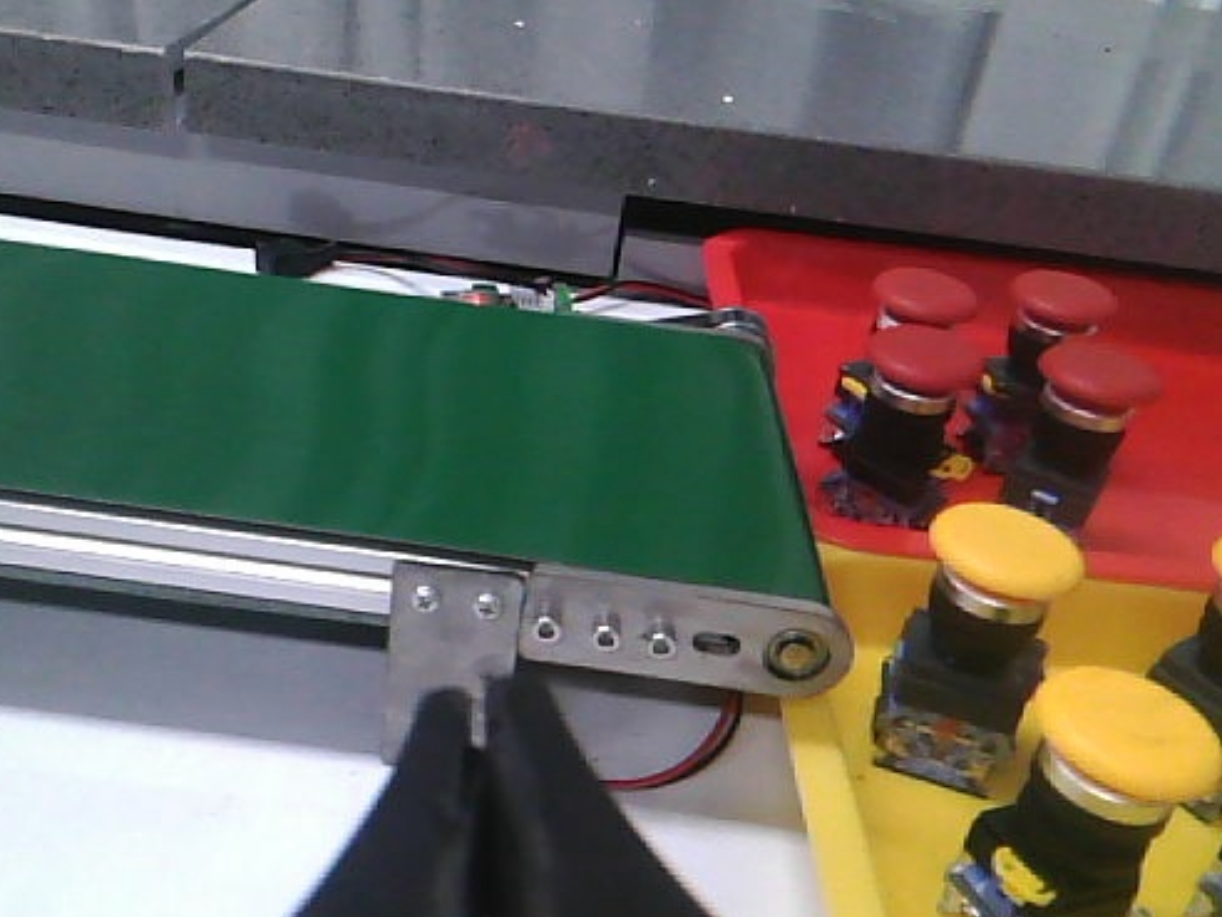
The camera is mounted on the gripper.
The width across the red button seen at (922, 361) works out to 35 mm.
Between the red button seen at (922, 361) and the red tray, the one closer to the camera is the red button.
